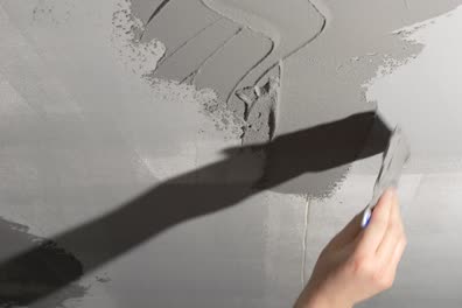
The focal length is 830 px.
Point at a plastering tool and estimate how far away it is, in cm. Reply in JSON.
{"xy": [389, 169], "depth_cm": 95.1}
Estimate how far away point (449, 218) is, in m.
1.070
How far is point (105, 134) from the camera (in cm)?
99.2
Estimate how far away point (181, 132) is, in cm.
98.3
